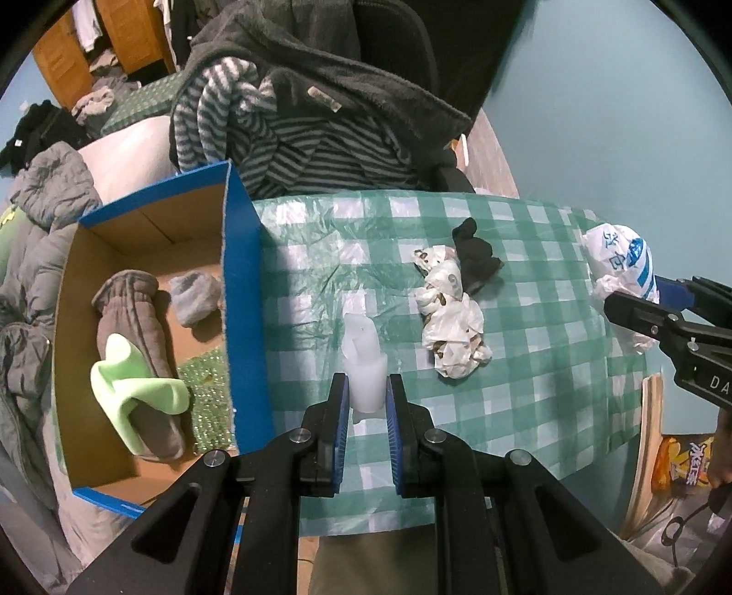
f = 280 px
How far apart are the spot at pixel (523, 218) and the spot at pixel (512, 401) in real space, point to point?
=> 247 millimetres.
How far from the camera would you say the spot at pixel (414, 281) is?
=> 303 millimetres.
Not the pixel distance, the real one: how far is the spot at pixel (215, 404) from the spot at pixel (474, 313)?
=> 273 millimetres.
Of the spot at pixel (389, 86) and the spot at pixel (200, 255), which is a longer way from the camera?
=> The spot at pixel (389, 86).
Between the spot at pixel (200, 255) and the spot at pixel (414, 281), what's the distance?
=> 253 millimetres.
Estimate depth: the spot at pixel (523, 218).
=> 344 millimetres.
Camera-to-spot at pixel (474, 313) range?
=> 268 millimetres.
